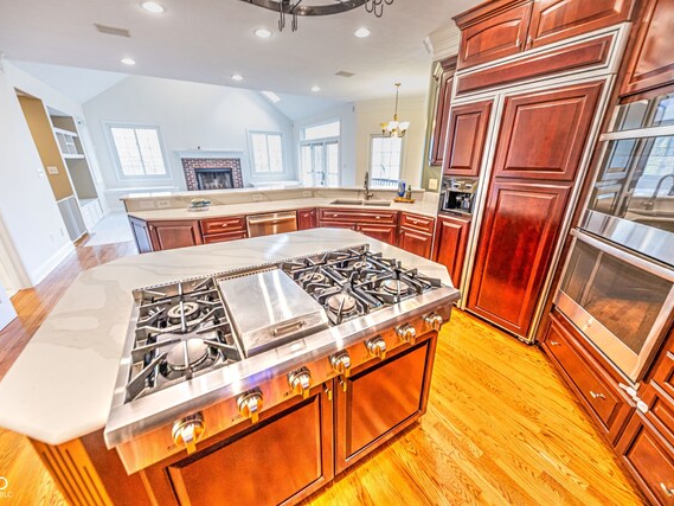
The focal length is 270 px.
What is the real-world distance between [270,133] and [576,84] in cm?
894

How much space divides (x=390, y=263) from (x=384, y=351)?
0.52 meters

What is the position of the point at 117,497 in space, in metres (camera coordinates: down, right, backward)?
(0.60, -0.53, -0.67)

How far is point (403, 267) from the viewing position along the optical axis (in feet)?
4.35

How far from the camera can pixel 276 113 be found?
9007 millimetres

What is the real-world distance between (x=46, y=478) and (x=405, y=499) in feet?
5.46

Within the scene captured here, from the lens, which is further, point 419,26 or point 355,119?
point 355,119

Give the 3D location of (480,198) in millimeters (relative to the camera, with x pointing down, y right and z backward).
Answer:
(-435, 1155, -2110)

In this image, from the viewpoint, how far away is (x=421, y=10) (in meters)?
2.18

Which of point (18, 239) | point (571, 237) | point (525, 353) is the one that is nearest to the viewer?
point (571, 237)

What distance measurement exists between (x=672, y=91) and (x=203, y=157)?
917 centimetres

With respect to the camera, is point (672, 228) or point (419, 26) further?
point (419, 26)

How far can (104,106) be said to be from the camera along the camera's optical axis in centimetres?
689

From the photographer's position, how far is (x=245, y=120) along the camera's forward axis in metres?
8.55

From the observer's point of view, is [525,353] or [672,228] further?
[525,353]

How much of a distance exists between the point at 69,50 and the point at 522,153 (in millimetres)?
4601

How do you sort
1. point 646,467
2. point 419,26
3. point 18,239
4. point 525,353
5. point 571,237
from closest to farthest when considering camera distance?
point 646,467 < point 571,237 < point 525,353 < point 419,26 < point 18,239

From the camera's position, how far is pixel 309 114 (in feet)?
27.3

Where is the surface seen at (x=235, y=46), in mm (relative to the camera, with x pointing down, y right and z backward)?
(-2189, -1073, -2872)

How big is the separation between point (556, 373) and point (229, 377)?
86.7 inches

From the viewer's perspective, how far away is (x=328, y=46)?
285 cm

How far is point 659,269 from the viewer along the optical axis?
113 centimetres

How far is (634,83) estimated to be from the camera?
51.7 inches
